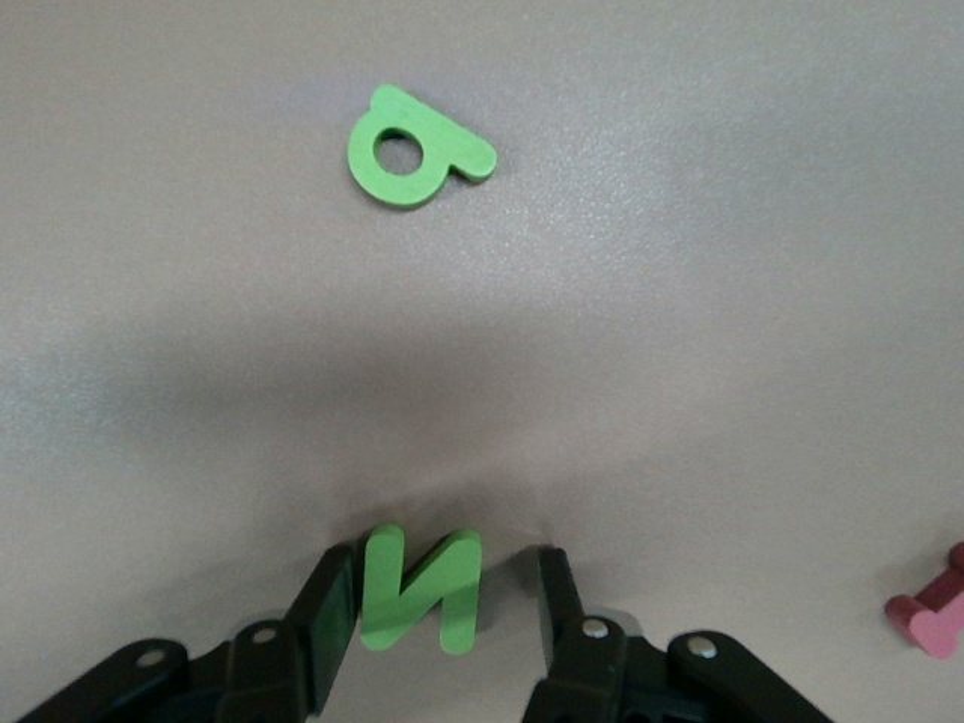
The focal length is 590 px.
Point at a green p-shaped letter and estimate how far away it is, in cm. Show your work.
Location: (449, 146)
Endpoints: (390, 203), (442, 117)
Span in pixels = √((442 - 390)² + (203 - 117)²) = 100 px
Real span ≈ 2.3 cm
Depth = focal length × real span / span in pixels = 590 × 2.3 / 100 = 13.6 cm
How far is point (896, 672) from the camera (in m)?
0.166
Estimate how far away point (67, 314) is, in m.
0.140
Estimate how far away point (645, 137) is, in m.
0.144
